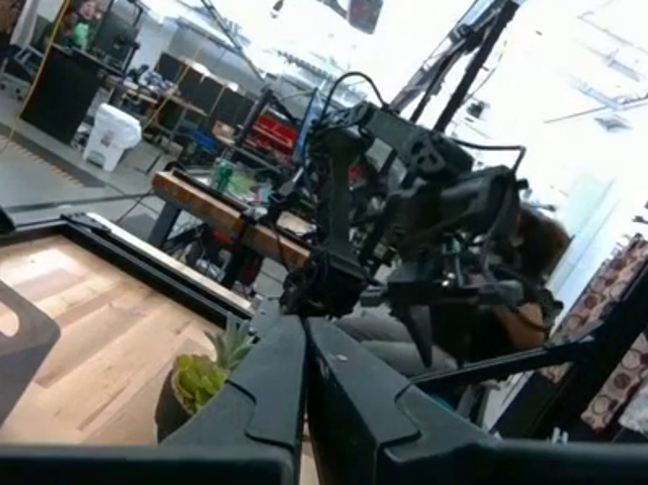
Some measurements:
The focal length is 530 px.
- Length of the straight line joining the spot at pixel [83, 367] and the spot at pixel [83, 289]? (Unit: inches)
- 6.8 inches
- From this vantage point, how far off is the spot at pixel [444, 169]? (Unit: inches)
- 24.2 inches
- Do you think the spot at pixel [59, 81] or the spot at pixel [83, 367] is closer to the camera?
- the spot at pixel [83, 367]
